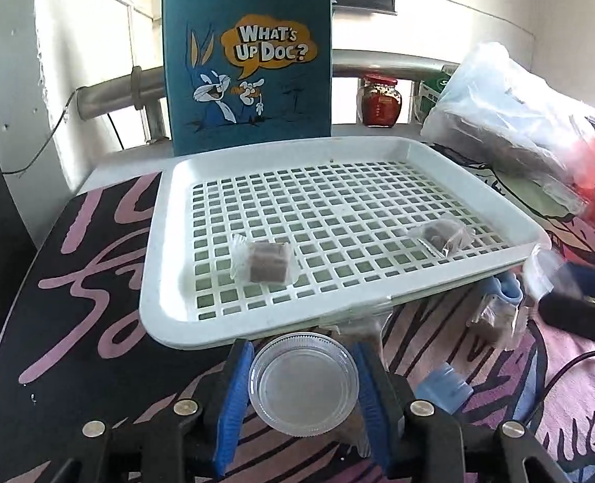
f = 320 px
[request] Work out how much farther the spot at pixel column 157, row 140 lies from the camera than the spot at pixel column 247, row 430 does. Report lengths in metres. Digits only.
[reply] 0.375
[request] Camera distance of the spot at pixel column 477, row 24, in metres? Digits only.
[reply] 1.447
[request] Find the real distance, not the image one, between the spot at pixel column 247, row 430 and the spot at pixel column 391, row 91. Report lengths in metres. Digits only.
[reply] 0.581
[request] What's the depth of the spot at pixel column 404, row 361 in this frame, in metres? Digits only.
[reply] 0.168
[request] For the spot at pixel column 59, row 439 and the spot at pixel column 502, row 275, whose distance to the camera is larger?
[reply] spot at pixel column 502, row 275
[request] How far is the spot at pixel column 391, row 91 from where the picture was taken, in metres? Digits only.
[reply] 0.530
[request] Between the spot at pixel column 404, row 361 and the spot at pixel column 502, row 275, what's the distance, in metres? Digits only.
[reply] 0.106
